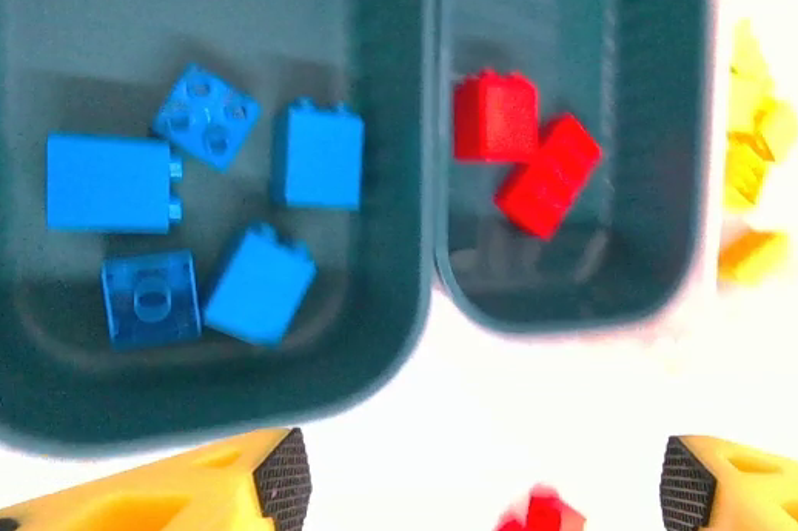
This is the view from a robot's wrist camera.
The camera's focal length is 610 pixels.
To move the smooth blue brick near x=318, y=143 onto the spot of the blue lego near x=110, y=185 by the shortest path, which way does it go in the image, right or left?
A. right
B. left
B
Would turning the camera to the right make the blue lego near x=110, y=185 drift toward the edge of the frame?
A. yes
B. no
A
